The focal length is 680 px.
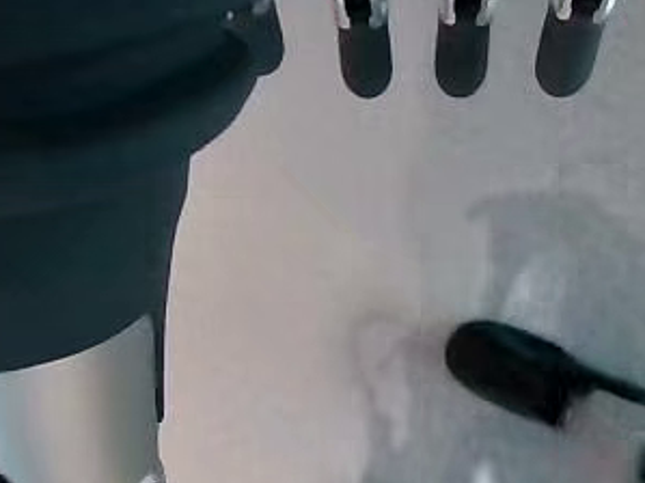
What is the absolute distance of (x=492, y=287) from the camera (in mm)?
625

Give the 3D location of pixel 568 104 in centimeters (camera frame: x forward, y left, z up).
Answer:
(60.8, -22.6, 12.6)

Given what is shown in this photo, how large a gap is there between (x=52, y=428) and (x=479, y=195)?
0.573 metres

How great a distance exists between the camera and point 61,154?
6.8 centimetres

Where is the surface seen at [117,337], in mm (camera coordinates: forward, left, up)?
(92, 26, -12)

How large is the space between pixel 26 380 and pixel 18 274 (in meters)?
0.017

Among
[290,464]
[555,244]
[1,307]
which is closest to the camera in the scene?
[1,307]

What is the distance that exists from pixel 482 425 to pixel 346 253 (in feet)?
0.680

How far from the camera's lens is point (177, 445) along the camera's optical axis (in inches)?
28.07

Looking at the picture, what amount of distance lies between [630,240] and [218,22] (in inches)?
22.99

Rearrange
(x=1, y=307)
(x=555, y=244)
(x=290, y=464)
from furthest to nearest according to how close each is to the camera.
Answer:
(x=290, y=464) > (x=555, y=244) > (x=1, y=307)

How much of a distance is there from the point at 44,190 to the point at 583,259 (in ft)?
1.941

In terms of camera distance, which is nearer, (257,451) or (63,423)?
(63,423)

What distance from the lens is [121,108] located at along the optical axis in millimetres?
70

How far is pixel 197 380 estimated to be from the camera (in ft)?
2.332

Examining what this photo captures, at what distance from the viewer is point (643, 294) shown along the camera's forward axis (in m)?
0.580

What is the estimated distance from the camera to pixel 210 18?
73 mm

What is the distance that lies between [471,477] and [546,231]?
0.775 ft

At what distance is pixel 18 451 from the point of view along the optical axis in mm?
95

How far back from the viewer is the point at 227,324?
0.705 m

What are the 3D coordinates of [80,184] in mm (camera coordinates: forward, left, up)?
(70, 24, 6)

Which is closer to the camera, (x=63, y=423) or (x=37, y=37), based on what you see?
(x=37, y=37)

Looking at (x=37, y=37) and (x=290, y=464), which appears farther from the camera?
(x=290, y=464)
